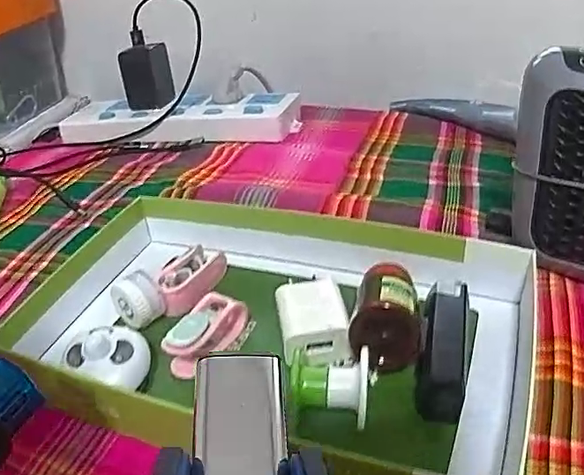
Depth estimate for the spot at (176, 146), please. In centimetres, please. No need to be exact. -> The depth is 51 centimeters.
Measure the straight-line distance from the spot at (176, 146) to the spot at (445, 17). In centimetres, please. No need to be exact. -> I'd say 36 centimeters.
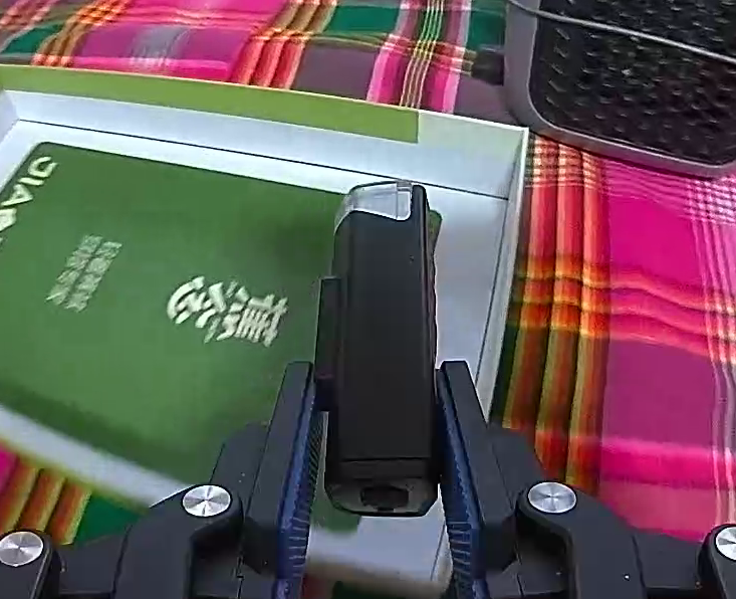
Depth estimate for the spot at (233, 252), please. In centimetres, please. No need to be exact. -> The depth is 21 centimeters.
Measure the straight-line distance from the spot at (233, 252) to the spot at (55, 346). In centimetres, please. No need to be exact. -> I'd say 7 centimeters.
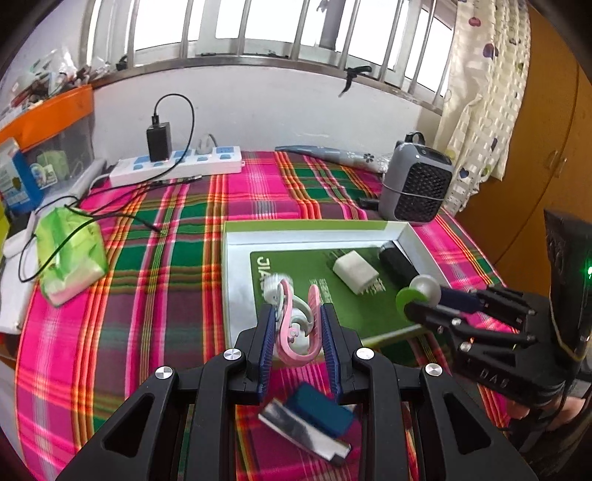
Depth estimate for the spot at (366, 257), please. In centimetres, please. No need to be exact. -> The depth is 27 centimeters.
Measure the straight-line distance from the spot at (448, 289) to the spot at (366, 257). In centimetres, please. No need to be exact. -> I'd say 12 centimeters.
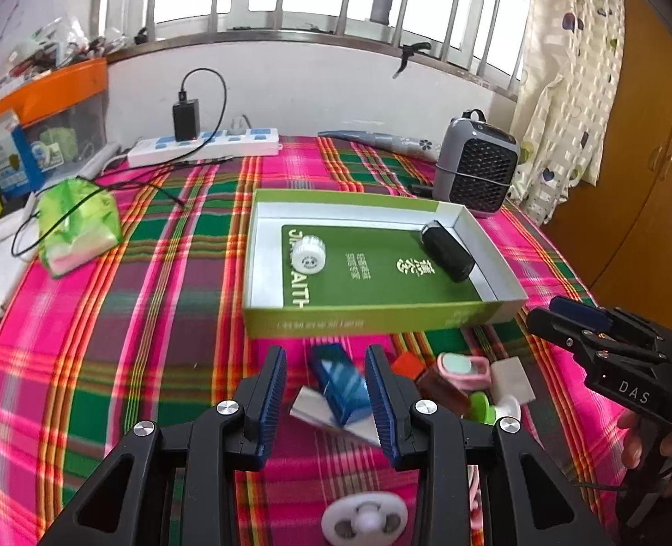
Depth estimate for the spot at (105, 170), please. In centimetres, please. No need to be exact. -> The depth is 35 centimeters.
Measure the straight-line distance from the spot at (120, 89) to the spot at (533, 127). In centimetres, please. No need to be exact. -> I'd say 97 centimeters.
